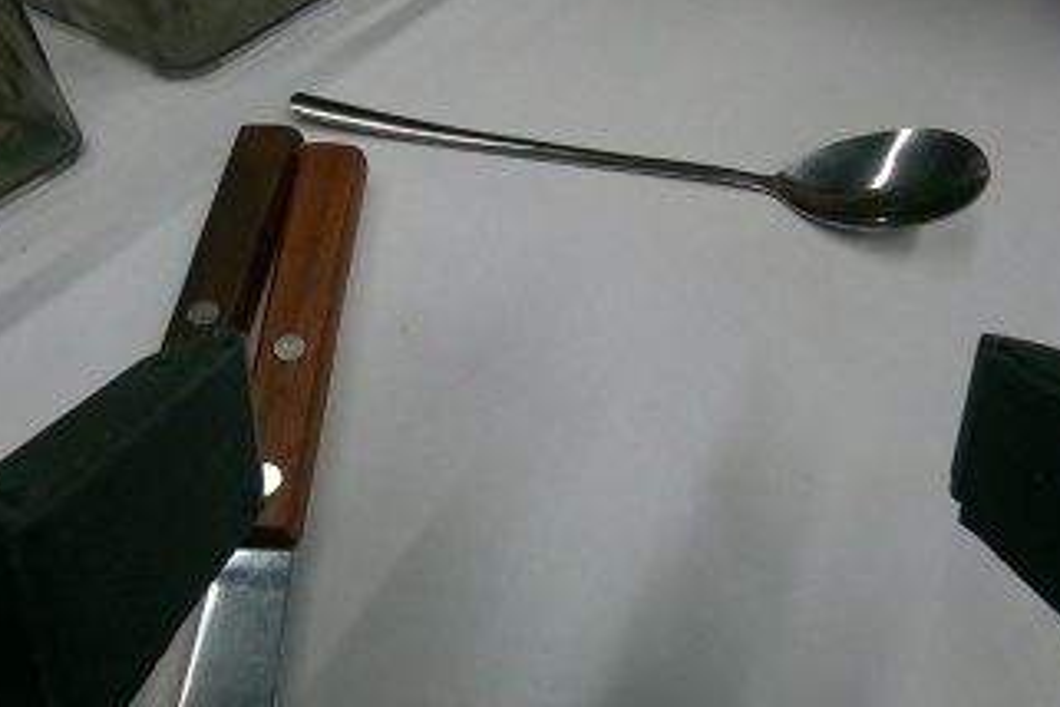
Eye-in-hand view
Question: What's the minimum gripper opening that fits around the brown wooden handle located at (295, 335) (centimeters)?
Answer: 1.3

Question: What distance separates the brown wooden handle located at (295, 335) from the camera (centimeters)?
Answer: 14.2

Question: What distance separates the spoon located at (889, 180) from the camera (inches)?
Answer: 7.4

